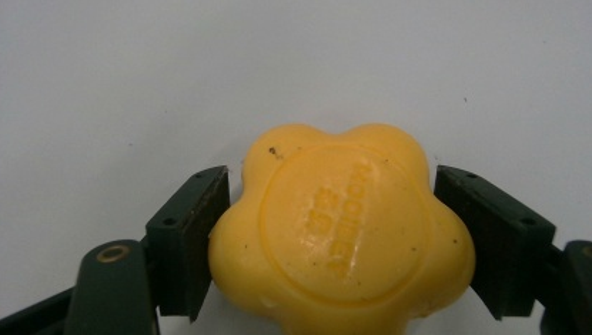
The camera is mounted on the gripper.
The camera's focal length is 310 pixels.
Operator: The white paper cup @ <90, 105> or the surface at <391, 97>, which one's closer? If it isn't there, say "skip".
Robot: skip
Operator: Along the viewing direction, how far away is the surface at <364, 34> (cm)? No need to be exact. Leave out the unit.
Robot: 13
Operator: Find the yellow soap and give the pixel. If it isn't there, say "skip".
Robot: <338, 228>
